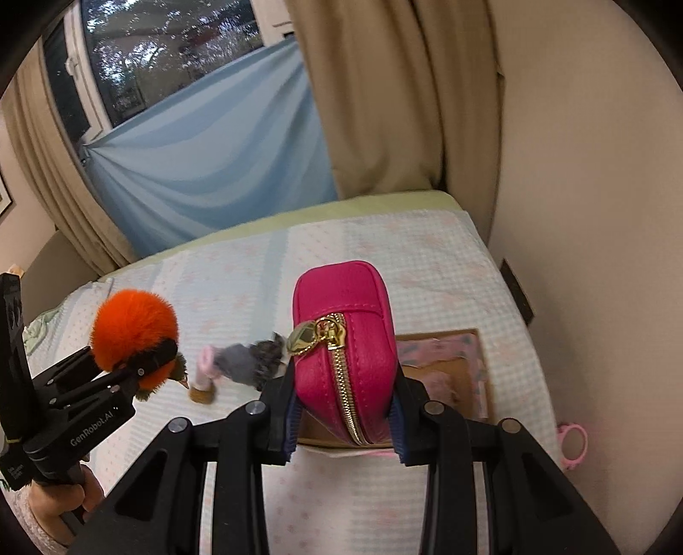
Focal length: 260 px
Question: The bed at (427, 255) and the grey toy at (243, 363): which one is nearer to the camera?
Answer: That's the grey toy.

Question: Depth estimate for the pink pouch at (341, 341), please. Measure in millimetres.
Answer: The depth is 89 millimetres.

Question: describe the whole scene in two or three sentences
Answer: Two grippers are working over a bed covered with a pale patterned sheet, one holding a pink zipped pouch and the other, held by a person's hand on the left, holding a fluffy orange ball. A brown tray with something pink in it and a fuzzy grey item lie on the bed. Behind it are a window, beige curtains and a light blue cloth, with a plain cream wall on the right.

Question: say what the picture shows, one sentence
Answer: A gripper holds a bright pink zipped pouch over a bed with a pale patterned sheet, while a second hand-held gripper on the left holds a fluffy orange ball.

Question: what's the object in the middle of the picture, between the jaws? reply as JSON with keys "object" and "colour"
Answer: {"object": "zipped pouch", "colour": "pink"}

